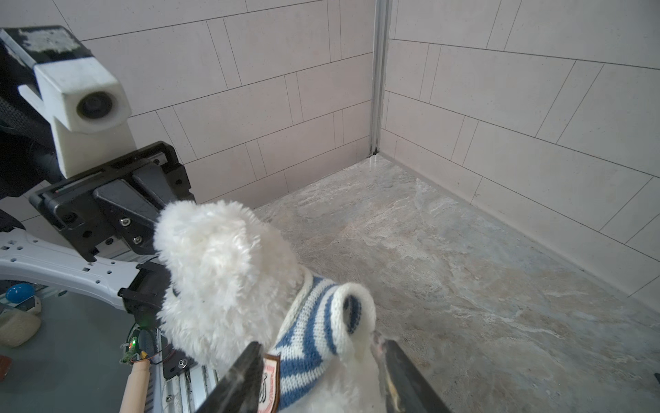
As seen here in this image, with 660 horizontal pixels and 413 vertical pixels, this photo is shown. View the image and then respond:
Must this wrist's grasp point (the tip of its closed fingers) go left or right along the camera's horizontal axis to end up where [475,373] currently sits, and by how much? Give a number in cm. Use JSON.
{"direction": "right", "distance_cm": 26.2}

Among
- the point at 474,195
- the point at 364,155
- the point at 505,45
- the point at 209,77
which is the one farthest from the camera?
the point at 364,155

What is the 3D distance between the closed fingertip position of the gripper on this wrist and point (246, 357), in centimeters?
2.8

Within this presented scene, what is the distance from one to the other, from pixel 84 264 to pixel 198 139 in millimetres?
371

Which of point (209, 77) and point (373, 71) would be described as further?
point (373, 71)

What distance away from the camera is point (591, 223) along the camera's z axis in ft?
1.52

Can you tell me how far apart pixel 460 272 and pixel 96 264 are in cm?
68.0

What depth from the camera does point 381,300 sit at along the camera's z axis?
1.582 feet

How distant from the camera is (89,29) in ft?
1.43

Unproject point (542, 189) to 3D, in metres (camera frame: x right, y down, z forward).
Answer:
(0.497, -0.068, 0.511)

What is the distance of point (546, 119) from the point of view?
1.518ft

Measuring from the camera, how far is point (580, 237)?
0.49 metres

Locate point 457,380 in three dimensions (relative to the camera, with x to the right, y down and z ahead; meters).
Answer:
(0.229, 0.240, 0.377)

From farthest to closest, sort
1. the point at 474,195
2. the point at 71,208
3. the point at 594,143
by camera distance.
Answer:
the point at 474,195
the point at 594,143
the point at 71,208

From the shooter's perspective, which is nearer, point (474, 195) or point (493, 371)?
point (493, 371)

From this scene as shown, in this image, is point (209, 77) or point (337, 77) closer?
point (209, 77)

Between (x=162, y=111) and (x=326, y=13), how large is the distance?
1.574ft

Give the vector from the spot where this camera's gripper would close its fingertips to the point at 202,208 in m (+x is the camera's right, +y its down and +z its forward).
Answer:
(-0.072, -0.059, 0.052)

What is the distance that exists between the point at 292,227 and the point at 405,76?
0.54m

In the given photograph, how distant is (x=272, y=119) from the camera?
0.68 m

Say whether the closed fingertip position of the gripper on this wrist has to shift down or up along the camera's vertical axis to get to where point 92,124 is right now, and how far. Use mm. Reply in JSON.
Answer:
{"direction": "up", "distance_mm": 108}

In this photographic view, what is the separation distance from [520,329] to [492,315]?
4.4 cm

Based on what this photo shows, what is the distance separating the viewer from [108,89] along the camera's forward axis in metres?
0.14

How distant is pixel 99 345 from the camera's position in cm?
47.2

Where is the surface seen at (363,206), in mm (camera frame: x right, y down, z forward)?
(133, -42, 684)

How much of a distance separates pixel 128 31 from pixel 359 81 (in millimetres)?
595

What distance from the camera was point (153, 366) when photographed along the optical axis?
16.92 inches
